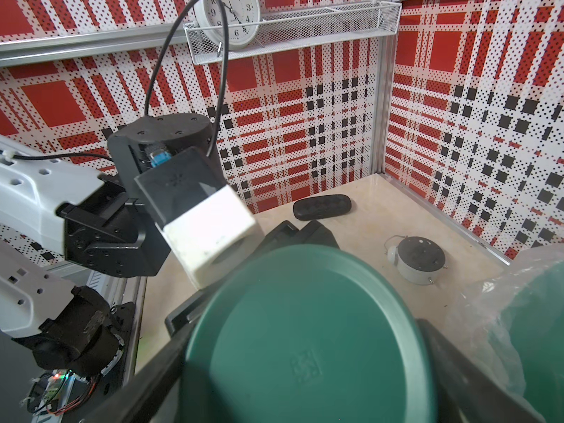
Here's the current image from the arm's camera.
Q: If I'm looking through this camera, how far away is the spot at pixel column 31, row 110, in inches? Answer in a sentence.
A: From the lens, the spot at pixel column 31, row 110 is about 19.6 in away.
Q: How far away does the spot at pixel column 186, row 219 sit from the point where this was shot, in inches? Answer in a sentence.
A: The spot at pixel column 186, row 219 has a depth from the camera of 3.7 in.
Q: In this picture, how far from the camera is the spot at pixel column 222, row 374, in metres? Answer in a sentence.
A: From the lens, the spot at pixel column 222, row 374 is about 0.079 m away.
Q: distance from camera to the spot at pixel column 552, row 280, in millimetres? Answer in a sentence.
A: The spot at pixel column 552, row 280 appears at a camera distance of 162 mm.
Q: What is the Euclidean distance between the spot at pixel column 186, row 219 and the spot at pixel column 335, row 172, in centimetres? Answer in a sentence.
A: As the crow flies, the spot at pixel column 186, row 219 to the spot at pixel column 335, row 172 is 75.3 cm.
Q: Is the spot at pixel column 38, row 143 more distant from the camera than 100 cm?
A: nope
